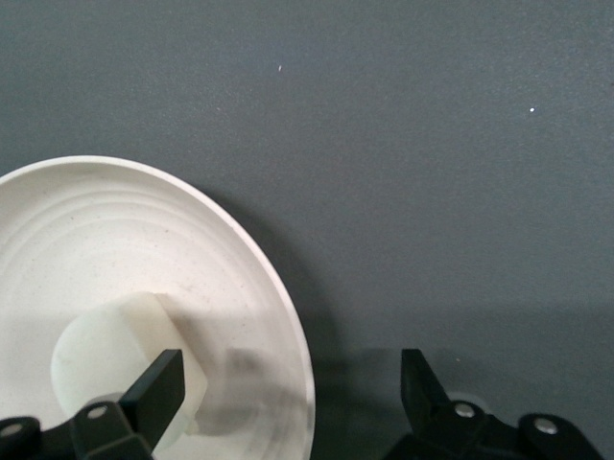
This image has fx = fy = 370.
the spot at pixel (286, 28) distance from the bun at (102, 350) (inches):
6.3
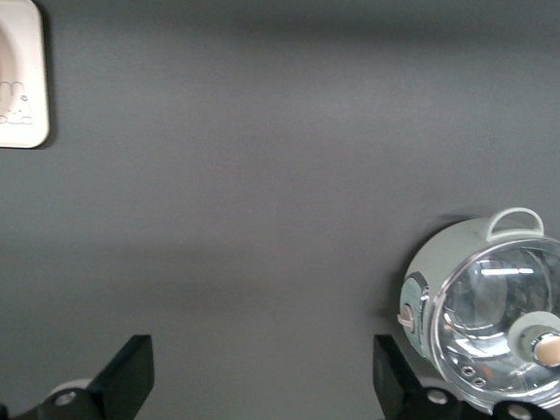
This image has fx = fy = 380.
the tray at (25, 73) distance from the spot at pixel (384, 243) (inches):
24.1
